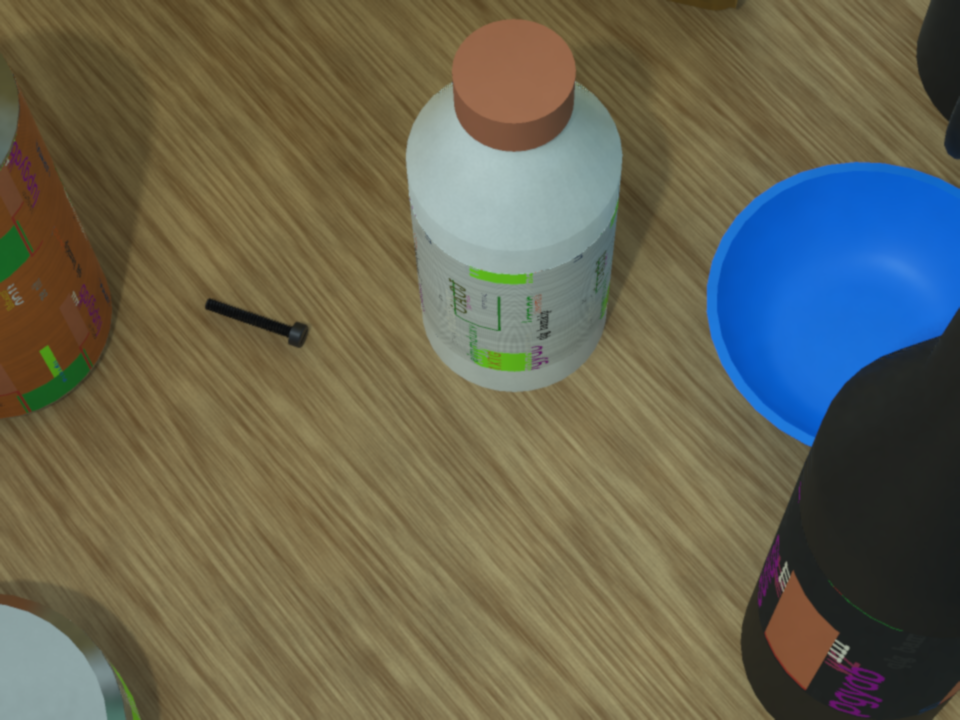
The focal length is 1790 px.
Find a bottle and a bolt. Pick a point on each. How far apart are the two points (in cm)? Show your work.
Bottle: at (514, 210), depth: about 45.1 cm
Bolt: at (261, 322), depth: about 54.5 cm
Gap across the image: about 8.0 cm
Depth gap = 54.5 - 45.1 = 9.4 cm
Distance = sqrt(gap across the image^2 + depth gap^2) = sqrt(8.0^2 + 9.4^2) = 12.3 cm
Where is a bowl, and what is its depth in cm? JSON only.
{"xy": [831, 283], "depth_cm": 54.9}
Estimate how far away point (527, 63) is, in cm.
43.5
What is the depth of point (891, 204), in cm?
54.2
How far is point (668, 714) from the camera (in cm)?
49.8
